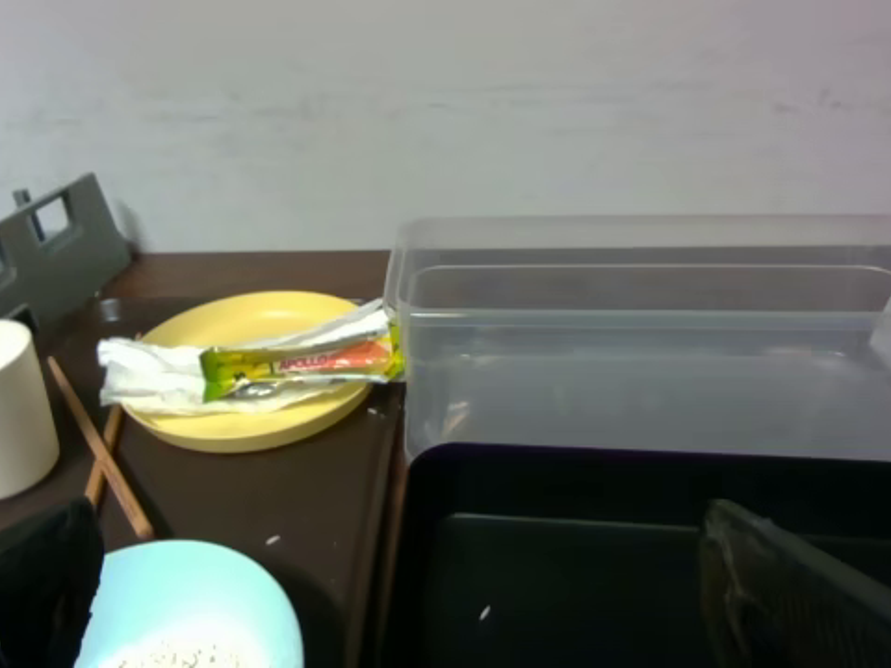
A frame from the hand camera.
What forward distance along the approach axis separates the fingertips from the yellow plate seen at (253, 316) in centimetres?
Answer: 37.8
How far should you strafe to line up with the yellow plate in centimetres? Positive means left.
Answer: 11.4
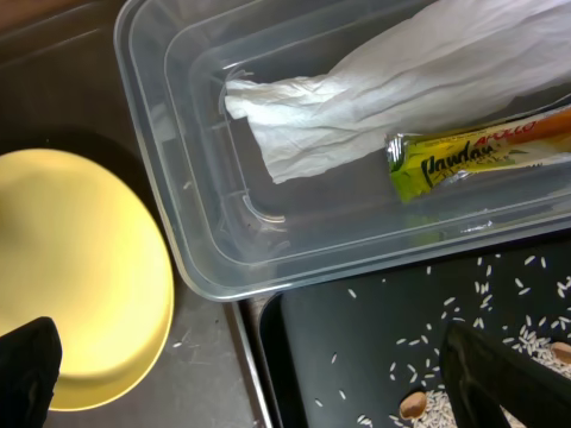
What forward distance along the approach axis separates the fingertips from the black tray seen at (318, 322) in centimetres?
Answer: 13.6
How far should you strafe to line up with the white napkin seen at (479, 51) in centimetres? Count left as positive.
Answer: -12.8
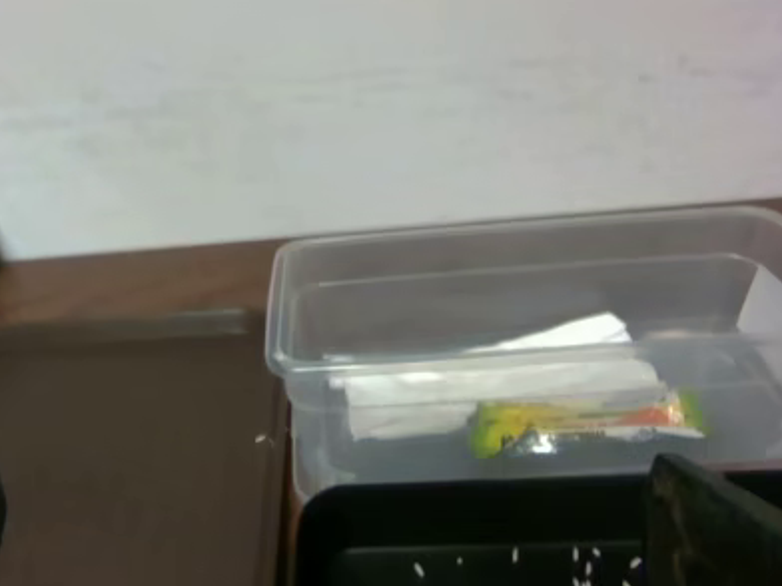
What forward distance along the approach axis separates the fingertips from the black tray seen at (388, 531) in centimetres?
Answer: 18.2
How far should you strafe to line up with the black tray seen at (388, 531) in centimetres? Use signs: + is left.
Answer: -3.8
